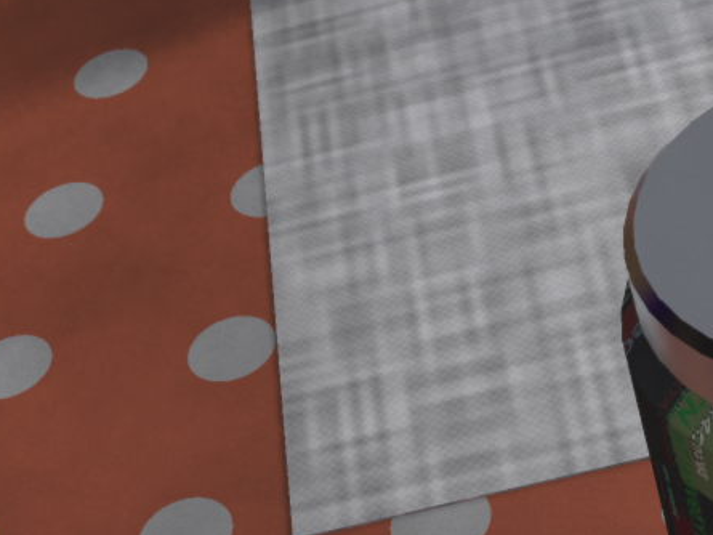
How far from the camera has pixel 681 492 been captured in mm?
361

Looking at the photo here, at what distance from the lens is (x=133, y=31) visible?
0.644m

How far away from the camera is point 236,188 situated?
0.577 metres

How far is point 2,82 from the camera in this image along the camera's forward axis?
25.28 inches

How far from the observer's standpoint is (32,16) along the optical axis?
664 mm

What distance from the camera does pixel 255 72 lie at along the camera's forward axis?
61.3cm

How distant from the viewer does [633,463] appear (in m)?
0.472

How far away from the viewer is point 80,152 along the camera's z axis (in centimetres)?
60.6

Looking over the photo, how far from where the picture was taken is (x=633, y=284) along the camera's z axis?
347 millimetres
